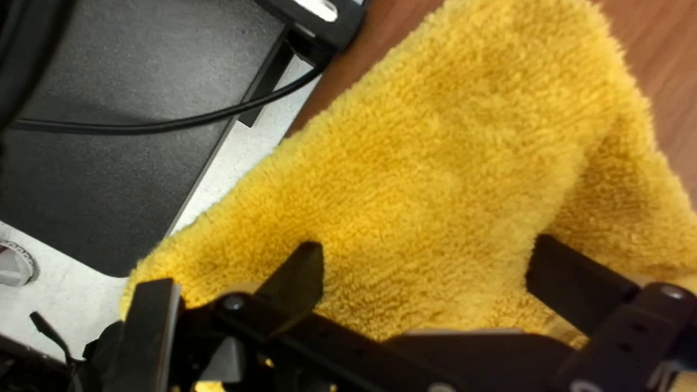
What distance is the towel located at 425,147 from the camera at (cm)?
Approximately 12.8 centimetres.

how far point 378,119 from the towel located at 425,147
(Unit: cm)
Looks like 1.9 centimetres.

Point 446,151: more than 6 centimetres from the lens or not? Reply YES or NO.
YES.

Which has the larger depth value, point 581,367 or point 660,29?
The farther one is point 660,29.

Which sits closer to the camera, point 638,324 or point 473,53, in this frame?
Point 638,324, it seems.

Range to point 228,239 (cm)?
Roughly 13.4 centimetres from the viewpoint.

